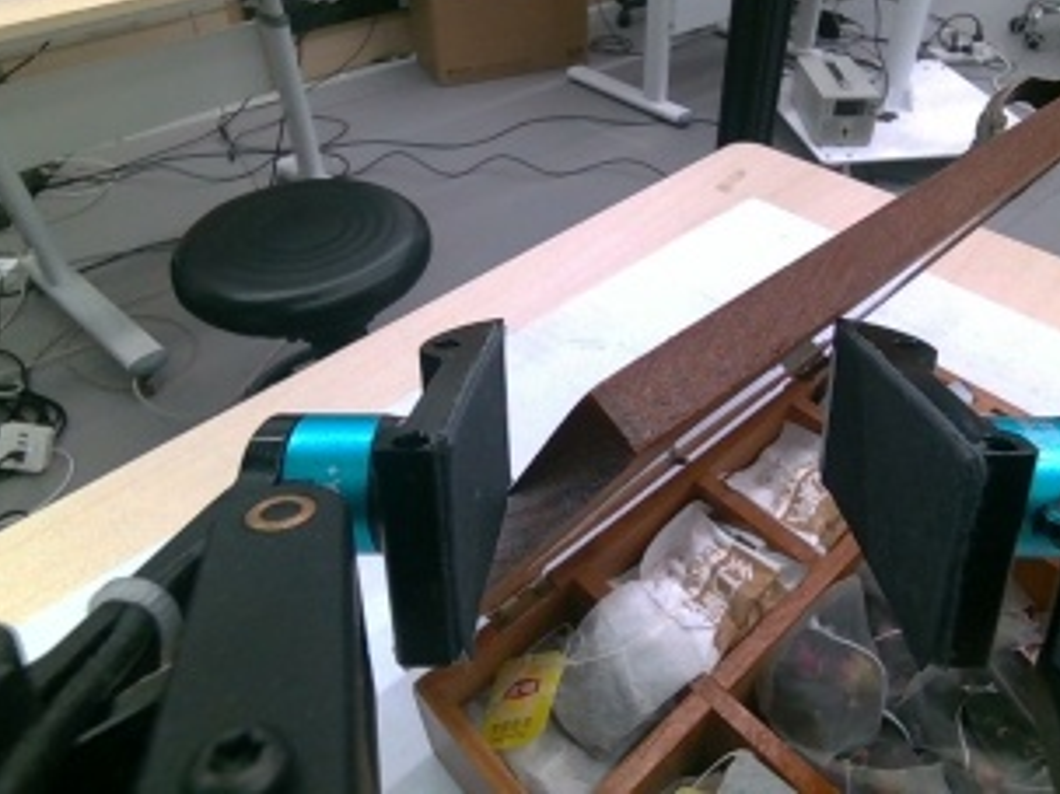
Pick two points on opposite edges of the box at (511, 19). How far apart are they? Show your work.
Real size ≈ 55.0 cm
Opposite edges: (414, 19), (585, 19)
Apparent size = 585 - 414 = 171 px
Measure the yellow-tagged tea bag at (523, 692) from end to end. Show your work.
Real size ≈ 2.7 cm
Opposite edges: (507, 746), (534, 656)
Apparent size = sqrt((534 - 507)^2 + (746 - 656)^2) = 94 px
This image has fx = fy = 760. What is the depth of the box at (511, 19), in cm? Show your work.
Depth = focal length * real size / apparent size = 760 * 55.0 / 171 = 244.4 cm
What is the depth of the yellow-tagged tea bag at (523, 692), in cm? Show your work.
Depth = focal length * real size / apparent size = 760 * 2.7 / 94 = 21.8 cm
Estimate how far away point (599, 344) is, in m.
0.435
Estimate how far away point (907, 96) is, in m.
2.077
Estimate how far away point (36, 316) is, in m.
1.546
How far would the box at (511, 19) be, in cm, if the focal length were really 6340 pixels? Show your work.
Depth = focal length * real size / apparent size = 6340 * 55.0 / 171 = 2039.2 cm
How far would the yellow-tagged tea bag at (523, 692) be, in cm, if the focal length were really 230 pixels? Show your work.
Depth = focal length * real size / apparent size = 230 * 2.7 / 94 = 6.6 cm
